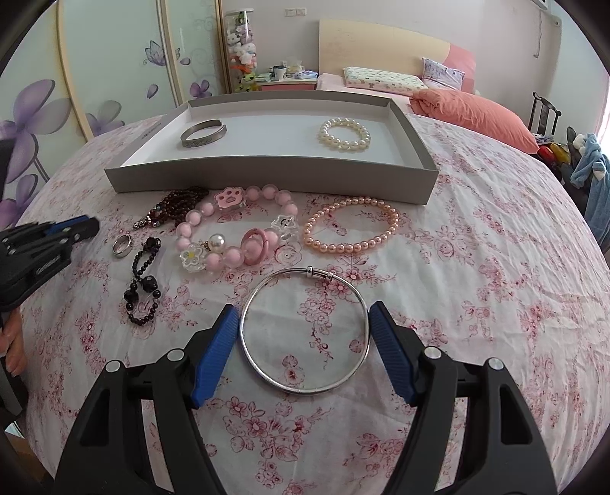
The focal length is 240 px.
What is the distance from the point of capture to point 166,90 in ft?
3.418

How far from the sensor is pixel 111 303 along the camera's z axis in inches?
4.81

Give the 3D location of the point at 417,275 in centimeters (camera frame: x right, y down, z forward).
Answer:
(7.1, 1.7, 13.6)

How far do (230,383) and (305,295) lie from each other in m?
0.063

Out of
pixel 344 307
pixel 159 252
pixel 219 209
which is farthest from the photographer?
pixel 219 209

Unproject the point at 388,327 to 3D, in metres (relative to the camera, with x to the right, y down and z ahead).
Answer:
(0.036, 0.035, 0.094)

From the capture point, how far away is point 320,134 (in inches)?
9.56

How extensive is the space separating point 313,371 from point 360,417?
0.109 feet

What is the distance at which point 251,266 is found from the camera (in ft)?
0.468

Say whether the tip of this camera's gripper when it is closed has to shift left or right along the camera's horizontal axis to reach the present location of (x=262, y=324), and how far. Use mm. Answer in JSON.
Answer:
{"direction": "left", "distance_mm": 24}

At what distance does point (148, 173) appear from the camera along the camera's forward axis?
0.176 metres

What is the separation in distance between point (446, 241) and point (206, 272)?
0.558 ft

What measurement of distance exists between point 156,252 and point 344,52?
2161mm

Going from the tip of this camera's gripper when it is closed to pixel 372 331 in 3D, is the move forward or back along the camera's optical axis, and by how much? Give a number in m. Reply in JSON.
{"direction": "back", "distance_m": 0.019}

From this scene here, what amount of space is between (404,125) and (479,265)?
178mm

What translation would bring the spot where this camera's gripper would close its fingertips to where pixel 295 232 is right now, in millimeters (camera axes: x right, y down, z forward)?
(-7, -46, 24)

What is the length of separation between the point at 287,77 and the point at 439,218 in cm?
198.0

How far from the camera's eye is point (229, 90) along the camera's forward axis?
183.0 cm

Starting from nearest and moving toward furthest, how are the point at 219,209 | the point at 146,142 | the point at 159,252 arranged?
the point at 159,252
the point at 219,209
the point at 146,142

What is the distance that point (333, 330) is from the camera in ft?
0.384

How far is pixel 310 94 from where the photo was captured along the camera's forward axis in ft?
0.945

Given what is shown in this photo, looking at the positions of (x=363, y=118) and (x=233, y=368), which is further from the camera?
(x=363, y=118)

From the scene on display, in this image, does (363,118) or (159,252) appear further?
(363,118)

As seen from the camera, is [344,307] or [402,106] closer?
[344,307]

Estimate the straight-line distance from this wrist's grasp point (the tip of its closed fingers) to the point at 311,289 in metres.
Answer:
0.013

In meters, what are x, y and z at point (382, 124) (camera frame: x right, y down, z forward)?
(0.106, -0.167, 0.276)

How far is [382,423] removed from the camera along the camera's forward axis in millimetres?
85
